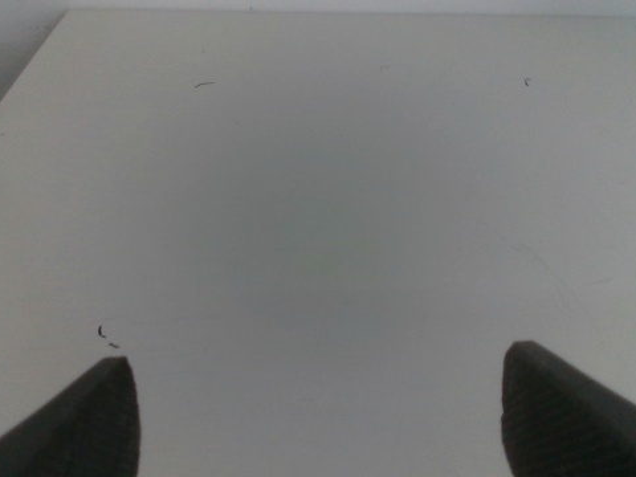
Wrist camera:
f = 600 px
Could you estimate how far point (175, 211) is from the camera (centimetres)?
approx. 35.0 centimetres
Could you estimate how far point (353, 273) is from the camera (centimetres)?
approx. 31.3 centimetres
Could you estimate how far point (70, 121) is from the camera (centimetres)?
approx. 42.7 centimetres
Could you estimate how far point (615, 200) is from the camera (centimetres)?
approx. 36.3 centimetres
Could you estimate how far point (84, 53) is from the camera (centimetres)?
approx. 51.5 centimetres
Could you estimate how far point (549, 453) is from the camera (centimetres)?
approx. 9.9 centimetres
